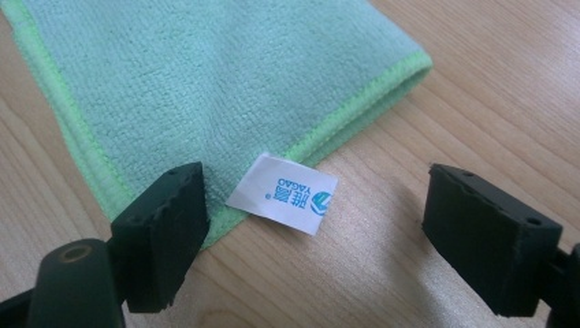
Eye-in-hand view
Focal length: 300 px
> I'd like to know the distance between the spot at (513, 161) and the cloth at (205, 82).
11.9 cm.
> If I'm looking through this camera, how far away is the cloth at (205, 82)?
10.1 cm.
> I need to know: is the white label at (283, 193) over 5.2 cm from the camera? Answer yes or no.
Yes.
